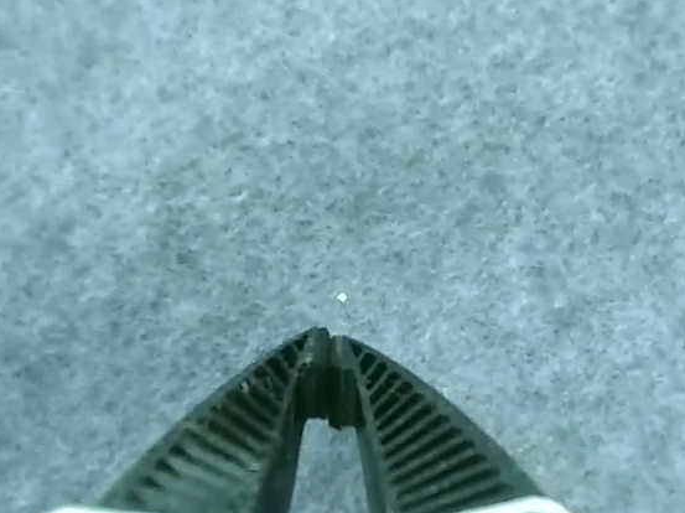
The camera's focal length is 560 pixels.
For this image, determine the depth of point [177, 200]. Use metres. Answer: Roughly 0.135 m from the viewpoint.
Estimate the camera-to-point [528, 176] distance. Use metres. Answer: About 0.134 m.
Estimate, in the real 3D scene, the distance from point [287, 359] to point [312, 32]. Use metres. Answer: My estimate is 0.082 m.
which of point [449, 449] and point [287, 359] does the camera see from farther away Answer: It's point [287, 359].
